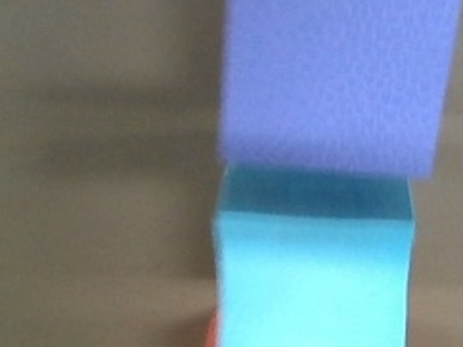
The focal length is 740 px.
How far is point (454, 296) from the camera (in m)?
0.308
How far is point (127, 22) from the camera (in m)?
0.262
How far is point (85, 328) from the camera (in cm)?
31.7
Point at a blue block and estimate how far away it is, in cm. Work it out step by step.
Position in the image: (341, 14)
Opposite edges: (225, 38), (450, 58)
Apparent size = √((450 - 225)² + (58 - 38)²) = 226 px
Real size ≈ 6.1 cm
Distance from the camera = focal length × real size / apparent size = 740 × 6.1 / 226 = 20.0 cm
